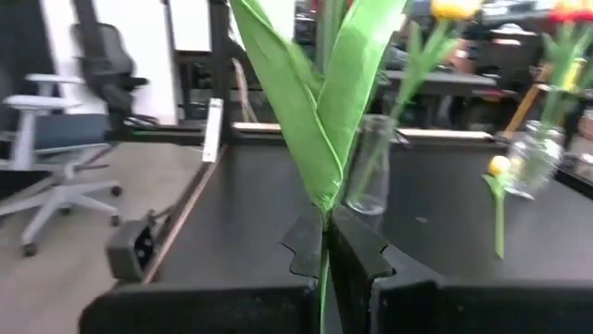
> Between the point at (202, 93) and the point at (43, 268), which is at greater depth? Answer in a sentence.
As for the point at (202, 93) and the point at (43, 268), the farther away is the point at (202, 93).
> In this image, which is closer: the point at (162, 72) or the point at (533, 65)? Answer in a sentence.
Of the point at (533, 65) and the point at (162, 72), the one nearer the lens is the point at (533, 65).
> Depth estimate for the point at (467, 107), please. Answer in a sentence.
Measured from the camera, the point at (467, 107) is 247 cm away.
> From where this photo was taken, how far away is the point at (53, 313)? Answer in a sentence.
The range from the camera to the point at (53, 313) is 122 cm.
